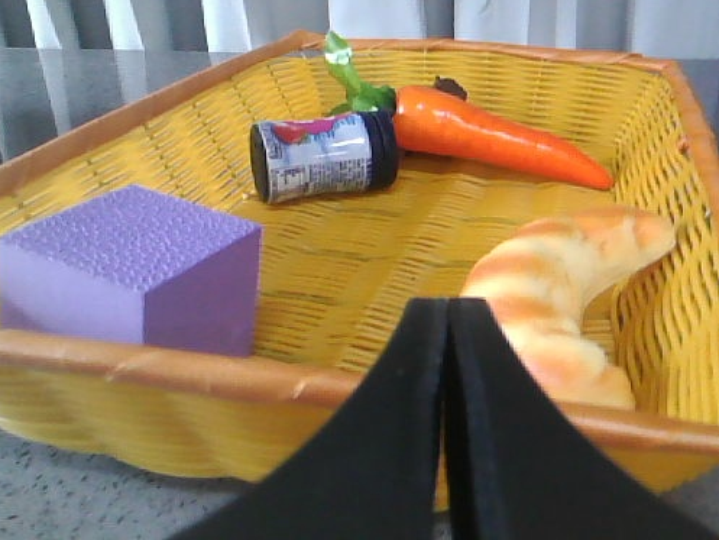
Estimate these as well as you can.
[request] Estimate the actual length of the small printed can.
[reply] 0.082 m
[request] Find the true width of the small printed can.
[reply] 0.042 m
